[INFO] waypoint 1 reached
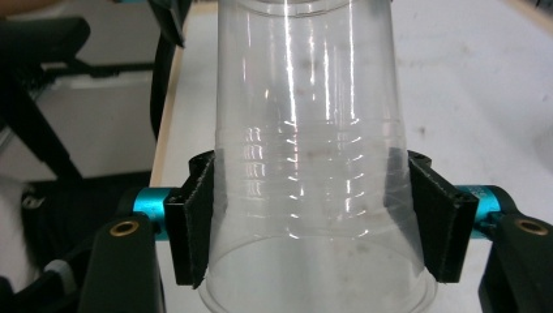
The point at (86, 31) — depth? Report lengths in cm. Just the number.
39.6
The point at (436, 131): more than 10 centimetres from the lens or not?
Yes
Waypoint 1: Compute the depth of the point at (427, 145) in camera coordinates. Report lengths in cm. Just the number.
27.4
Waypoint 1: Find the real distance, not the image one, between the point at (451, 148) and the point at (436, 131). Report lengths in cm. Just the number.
2.4
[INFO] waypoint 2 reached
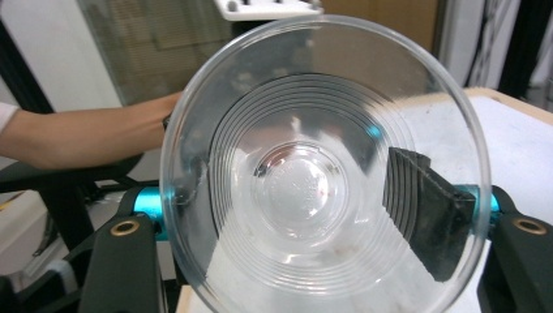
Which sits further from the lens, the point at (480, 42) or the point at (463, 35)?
point at (463, 35)
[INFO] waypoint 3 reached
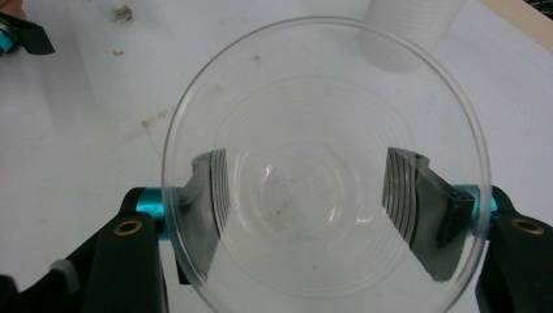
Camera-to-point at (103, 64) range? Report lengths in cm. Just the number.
27.1
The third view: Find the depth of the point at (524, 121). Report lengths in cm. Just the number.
23.9
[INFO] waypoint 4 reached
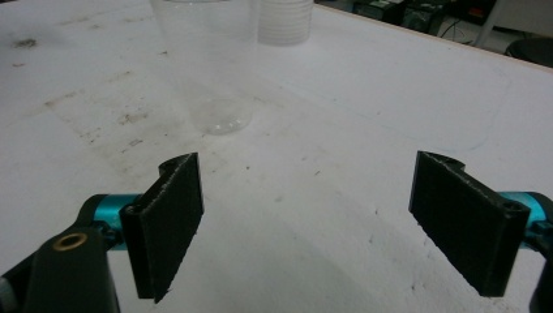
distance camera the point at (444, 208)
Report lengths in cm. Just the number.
8.4
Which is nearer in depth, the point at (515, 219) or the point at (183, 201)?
point at (515, 219)
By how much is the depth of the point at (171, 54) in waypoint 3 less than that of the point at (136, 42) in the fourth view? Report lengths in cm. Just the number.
4.3
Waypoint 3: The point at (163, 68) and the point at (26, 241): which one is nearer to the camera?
point at (26, 241)
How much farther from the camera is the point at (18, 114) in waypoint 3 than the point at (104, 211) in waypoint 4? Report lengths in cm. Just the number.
17.7
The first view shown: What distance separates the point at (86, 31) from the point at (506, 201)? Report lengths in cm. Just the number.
49.5
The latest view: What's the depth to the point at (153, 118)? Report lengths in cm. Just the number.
21.9
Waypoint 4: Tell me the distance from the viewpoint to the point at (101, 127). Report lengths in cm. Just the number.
20.9
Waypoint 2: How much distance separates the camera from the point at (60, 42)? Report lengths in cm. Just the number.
195.7
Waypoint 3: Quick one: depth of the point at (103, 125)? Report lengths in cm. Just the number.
24.3
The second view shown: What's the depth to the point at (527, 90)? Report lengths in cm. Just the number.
122.2
